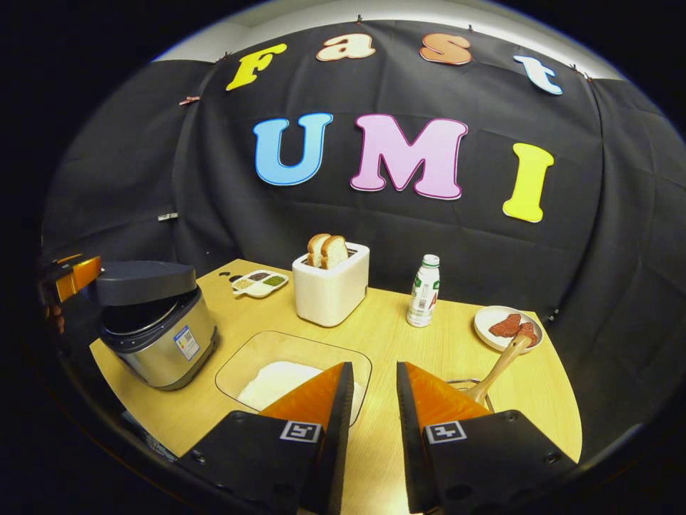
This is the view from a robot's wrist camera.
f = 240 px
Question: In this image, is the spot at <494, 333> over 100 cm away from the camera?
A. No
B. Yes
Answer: A

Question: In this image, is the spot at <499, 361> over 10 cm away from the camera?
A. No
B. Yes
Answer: B

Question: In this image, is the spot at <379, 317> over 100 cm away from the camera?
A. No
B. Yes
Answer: A

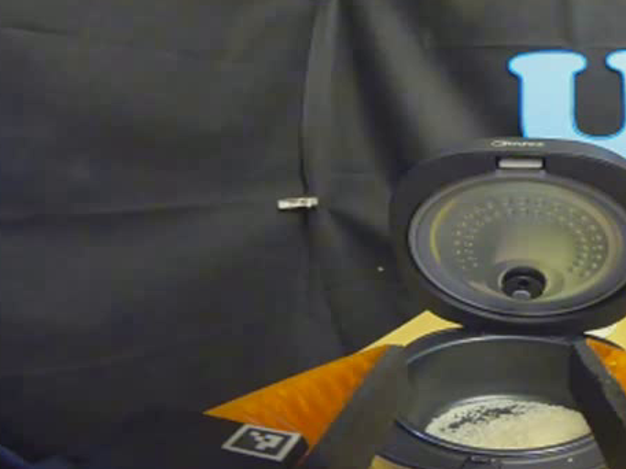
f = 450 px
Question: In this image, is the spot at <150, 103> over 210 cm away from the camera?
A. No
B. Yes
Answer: A

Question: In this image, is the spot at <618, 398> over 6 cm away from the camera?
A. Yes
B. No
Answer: A

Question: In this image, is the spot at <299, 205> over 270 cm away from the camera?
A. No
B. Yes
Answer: A

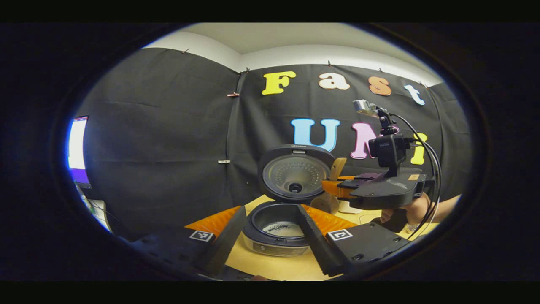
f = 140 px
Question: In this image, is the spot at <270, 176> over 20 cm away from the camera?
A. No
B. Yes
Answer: B

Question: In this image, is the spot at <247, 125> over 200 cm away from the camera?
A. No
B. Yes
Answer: A

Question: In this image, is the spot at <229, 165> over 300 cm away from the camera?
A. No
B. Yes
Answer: A

